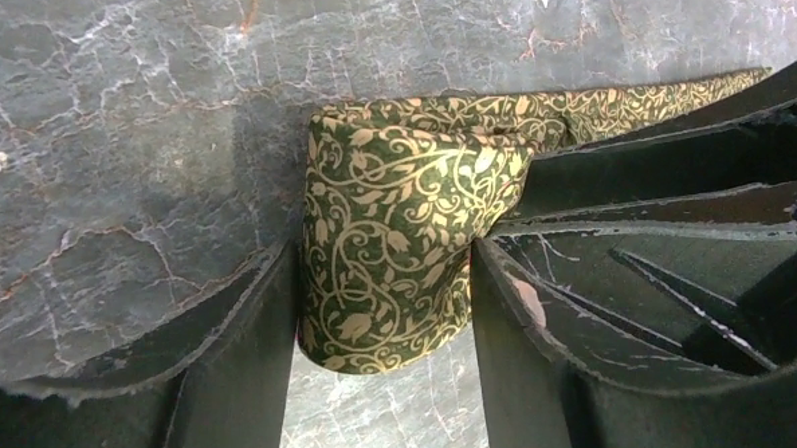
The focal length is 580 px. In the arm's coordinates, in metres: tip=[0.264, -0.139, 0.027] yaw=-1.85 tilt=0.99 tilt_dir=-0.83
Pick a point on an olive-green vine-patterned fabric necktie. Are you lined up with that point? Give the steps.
Olive-green vine-patterned fabric necktie: at (417, 158)
Spot straight below the gripper: (382, 252)
Gap right in the picture ≈ -0.008 m (as if seen from straight overhead; perspective puts the point's pixel right of the landing spot)
Gap up in the picture ≈ 0.026 m
Picture right, in the arm's axes = (cos(yaw), sin(yaw)) = (cos(-1.85), sin(-1.85)) = (-0.276, -0.961)
Picture up, in the arm's axes = (-sin(yaw), cos(yaw)) = (0.961, -0.276)
Move = gap right × picture right + gap up × picture up = -0.008 × (-0.276, -0.961) + 0.026 × (0.961, -0.276) = (0.027, 0.001) m
New position = tip + move = (0.264, -0.139) + (0.027, 0.001) = (0.291, -0.138) m
Distance to move = √(0.027² + 0.001²) = 0.027 m
Lined up (within 0.02 m)? 0.027 ≥ 0.02, so no
